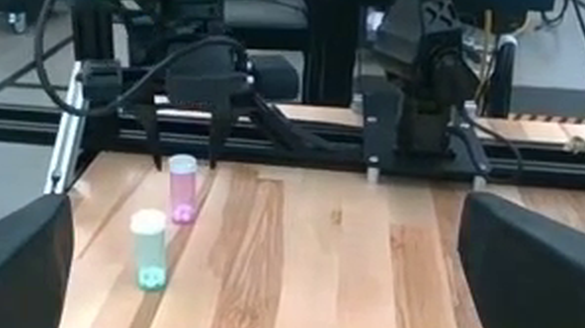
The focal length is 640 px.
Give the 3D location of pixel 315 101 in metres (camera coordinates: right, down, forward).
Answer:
(0.037, -0.111, 1.140)

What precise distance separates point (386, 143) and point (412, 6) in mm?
159

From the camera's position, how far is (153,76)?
0.504 meters

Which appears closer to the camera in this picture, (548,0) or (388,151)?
(388,151)

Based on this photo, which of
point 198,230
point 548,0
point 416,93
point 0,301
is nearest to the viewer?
point 0,301

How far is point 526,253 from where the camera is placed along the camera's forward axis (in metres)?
0.092

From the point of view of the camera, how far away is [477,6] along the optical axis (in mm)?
1045

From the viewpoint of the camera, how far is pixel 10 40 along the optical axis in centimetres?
377.0

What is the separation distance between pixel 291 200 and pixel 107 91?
0.737 feet

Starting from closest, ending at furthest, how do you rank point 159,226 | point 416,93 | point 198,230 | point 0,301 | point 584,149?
point 0,301
point 159,226
point 198,230
point 416,93
point 584,149

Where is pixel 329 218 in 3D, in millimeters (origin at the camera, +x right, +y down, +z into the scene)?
(32, 51, 627)

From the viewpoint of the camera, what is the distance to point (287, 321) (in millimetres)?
494

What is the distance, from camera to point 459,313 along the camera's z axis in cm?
51.6

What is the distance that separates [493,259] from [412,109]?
0.596 m

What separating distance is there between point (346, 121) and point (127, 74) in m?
0.348

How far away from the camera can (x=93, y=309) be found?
48.8cm

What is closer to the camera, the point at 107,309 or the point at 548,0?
the point at 107,309

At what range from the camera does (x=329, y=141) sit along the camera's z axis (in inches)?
29.26

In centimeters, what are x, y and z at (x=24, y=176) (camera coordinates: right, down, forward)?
(-103.4, 5.2, 236.8)

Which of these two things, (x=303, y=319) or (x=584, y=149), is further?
(x=584, y=149)

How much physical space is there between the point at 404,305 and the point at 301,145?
243 mm

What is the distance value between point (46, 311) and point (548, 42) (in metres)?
4.111

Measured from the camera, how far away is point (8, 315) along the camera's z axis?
0.249 ft
